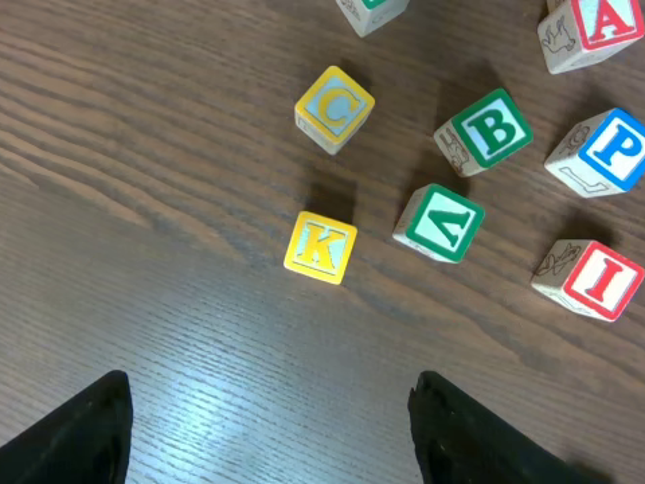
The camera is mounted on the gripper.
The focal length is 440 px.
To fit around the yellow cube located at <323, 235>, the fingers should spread 2.9cm.
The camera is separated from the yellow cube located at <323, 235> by 21.7cm.
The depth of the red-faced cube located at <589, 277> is 20.8cm.
